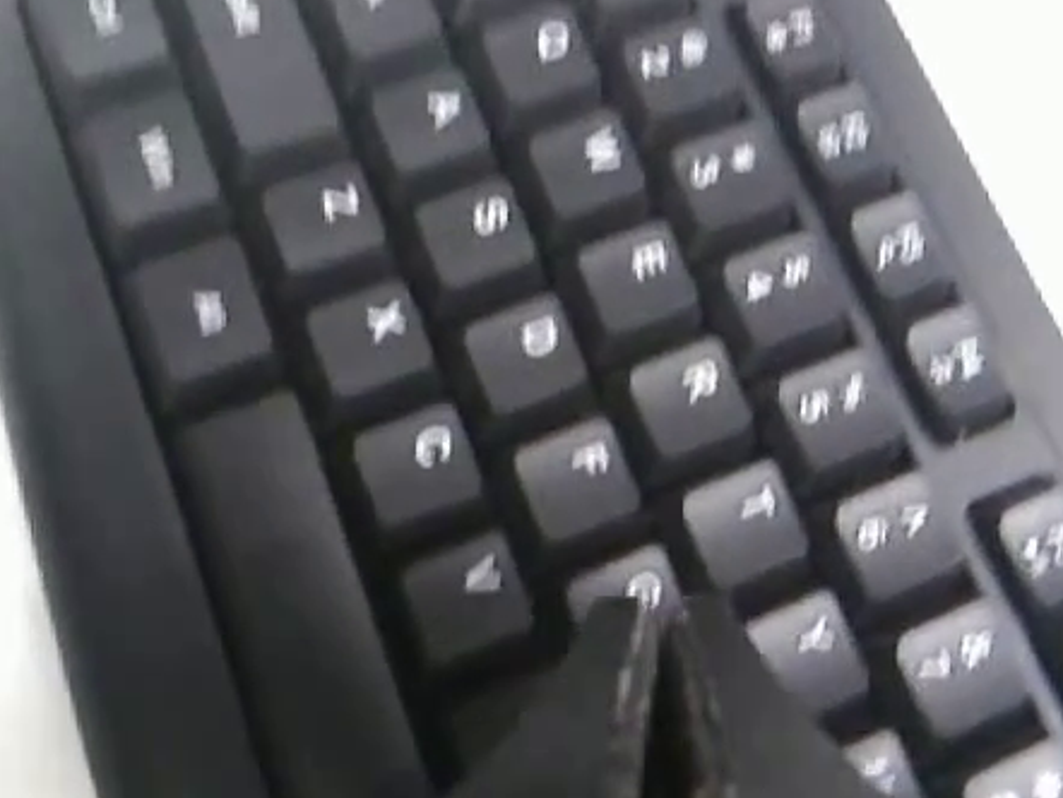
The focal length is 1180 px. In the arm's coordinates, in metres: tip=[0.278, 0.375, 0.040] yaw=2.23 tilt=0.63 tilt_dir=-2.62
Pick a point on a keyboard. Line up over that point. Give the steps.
Keyboard: at (477, 258)
Spot straight below the gripper: (623, 742)
Gap right in the image: about -0.022 m
Gap up in the image: about 0.066 m
Image right, in the arm's axes = (cos(yaw), sin(yaw)) = (cos(2.23), sin(2.23)) = (-0.612, 0.790)
Image up, in the arm's axes = (-sin(yaw), cos(yaw)) = (-0.790, -0.612)
Move = gap right * image right + gap up * image up = -0.022 * (-0.612, 0.790) + 0.066 * (-0.790, -0.612) = (-0.039, -0.058) m
New position = tip + move = (0.278, 0.375) + (-0.039, -0.058) = (0.239, 0.317) m
Length of the move = sqrt((-0.039)^2 + (-0.058)^2) = 0.070 m
Lined up already (within 0.02 m)? 0.070 >= 0.02, so no
